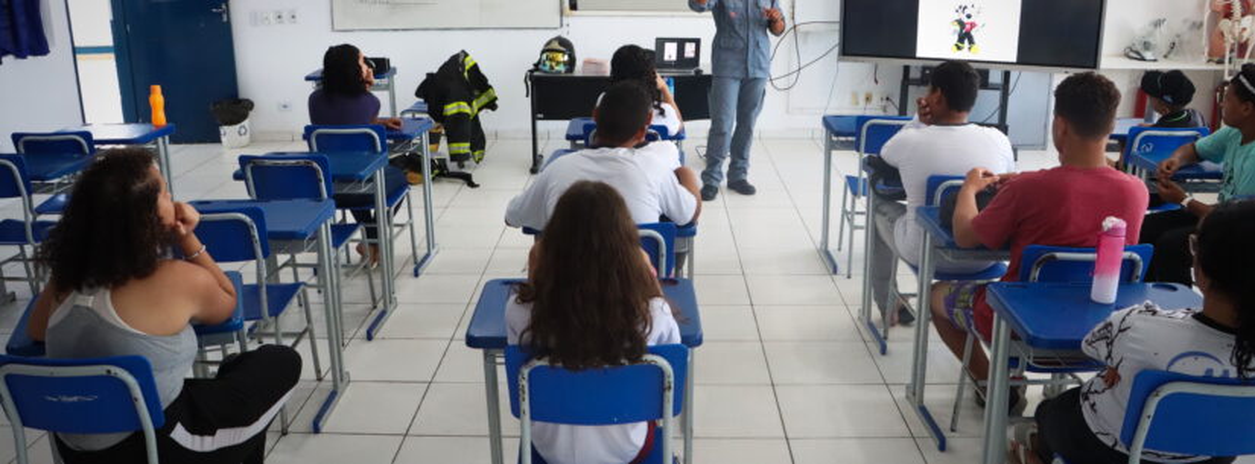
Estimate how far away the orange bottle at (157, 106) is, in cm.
637.5
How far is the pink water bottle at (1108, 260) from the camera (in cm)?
213.7
